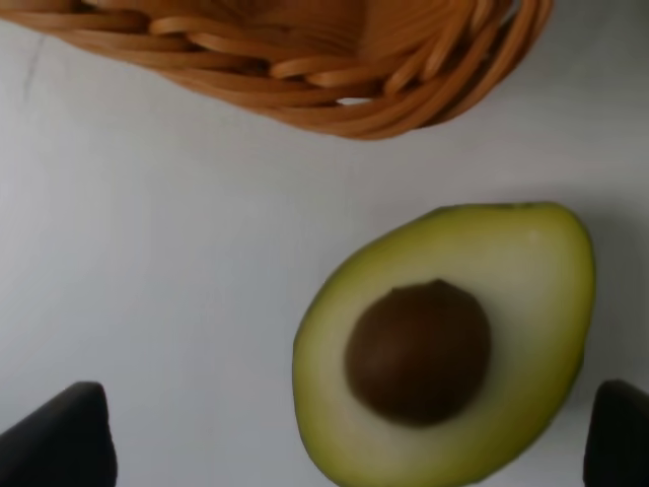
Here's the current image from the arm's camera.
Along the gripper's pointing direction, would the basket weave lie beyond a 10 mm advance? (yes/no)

Yes

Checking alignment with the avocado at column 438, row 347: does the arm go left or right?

I'm going with right.

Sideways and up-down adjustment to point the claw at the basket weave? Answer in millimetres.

Adjust 0 mm left and 61 mm up.

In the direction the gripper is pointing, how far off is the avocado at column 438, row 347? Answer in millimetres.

About 29 mm along the axis.

